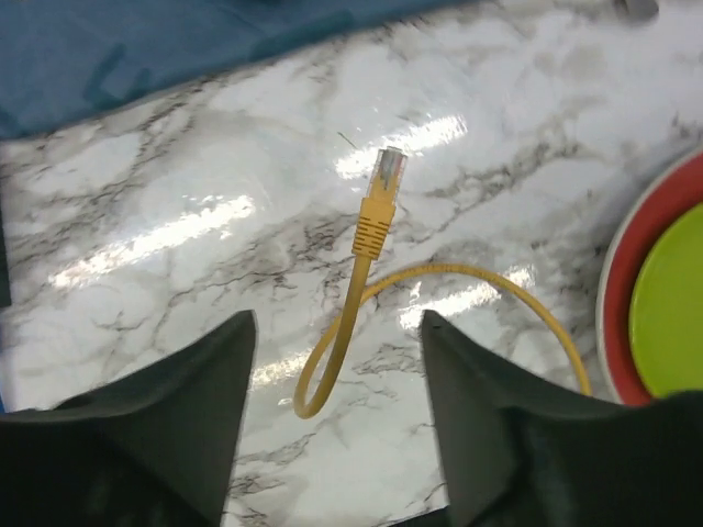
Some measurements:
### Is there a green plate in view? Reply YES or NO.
YES

